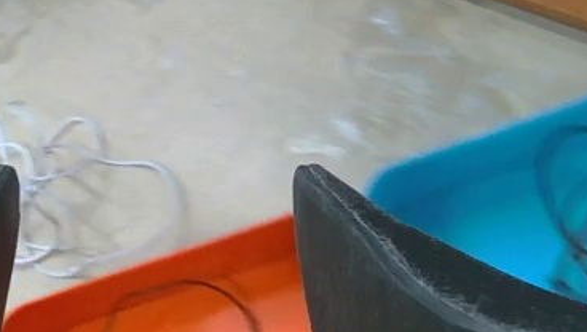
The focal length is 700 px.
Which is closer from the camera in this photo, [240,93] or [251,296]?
[251,296]

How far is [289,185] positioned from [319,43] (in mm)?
91

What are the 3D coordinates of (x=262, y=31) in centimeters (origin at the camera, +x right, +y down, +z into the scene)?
(-2.0, -8.4, 43.2)

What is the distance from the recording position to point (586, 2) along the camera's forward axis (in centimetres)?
36.6

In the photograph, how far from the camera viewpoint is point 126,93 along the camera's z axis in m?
0.435

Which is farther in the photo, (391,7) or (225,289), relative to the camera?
(391,7)

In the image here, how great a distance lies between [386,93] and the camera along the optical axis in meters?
0.396

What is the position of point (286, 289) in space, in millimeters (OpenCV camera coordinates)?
(-5, 61, 358)

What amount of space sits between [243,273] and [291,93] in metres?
0.111

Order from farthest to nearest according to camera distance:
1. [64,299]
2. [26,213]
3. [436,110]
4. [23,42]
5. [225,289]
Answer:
[23,42] > [26,213] > [436,110] > [225,289] > [64,299]

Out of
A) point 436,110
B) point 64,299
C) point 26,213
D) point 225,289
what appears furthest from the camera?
point 26,213

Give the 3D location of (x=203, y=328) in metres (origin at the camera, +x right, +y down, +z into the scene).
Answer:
(-0.047, 0.082, 0.359)

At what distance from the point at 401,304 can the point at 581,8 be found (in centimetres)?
31.8

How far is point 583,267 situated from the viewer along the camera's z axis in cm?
33.7

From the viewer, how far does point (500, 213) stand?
355 mm

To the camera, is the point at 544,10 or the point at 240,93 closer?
the point at 544,10

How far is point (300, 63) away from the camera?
0.416 metres

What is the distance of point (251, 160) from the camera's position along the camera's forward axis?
0.397m

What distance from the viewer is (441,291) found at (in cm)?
8.6

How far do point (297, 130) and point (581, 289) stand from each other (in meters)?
0.156

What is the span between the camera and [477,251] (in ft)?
1.148

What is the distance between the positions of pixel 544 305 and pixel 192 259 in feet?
0.844

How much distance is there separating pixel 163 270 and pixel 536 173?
0.183 meters
